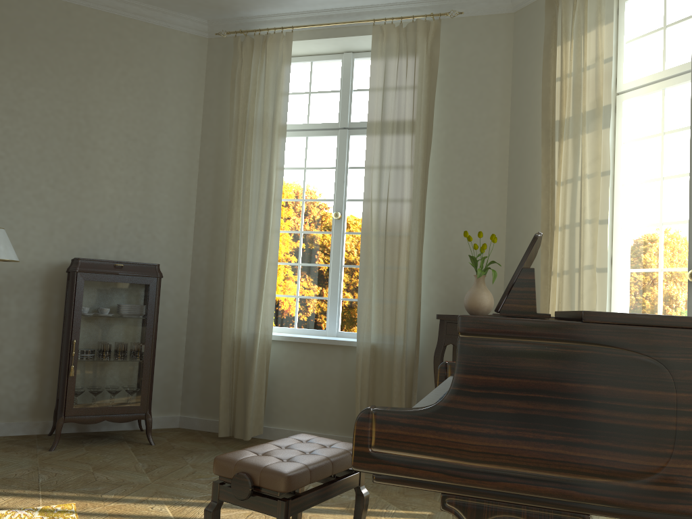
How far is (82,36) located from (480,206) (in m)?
3.54

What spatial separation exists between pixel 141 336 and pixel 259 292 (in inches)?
37.4

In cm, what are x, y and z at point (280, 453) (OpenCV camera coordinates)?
(-26, 76, 236)

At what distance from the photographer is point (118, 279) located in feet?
14.8

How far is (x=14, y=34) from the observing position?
4.73m

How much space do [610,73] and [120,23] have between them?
3.92 m

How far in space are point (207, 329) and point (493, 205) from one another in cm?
262

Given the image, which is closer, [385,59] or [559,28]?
[559,28]

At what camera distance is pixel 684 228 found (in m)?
3.64

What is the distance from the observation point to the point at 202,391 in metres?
5.18

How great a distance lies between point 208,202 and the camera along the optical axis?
5.32m

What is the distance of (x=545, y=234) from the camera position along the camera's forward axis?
397 centimetres

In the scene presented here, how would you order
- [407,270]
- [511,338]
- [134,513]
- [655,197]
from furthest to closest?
[407,270] → [655,197] → [134,513] → [511,338]

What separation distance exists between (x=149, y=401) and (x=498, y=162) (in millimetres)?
3246

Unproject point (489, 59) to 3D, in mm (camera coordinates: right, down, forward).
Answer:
(1126, -1565, 4698)

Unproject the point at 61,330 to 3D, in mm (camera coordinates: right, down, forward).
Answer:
(-2281, 567, 4811)

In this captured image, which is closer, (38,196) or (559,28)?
(559,28)

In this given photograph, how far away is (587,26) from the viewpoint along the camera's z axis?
3799 millimetres

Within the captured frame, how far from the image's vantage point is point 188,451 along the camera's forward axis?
4435mm

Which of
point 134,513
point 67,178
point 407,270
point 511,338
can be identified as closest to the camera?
point 511,338

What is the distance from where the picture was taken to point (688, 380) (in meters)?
1.30

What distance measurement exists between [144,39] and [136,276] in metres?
2.13
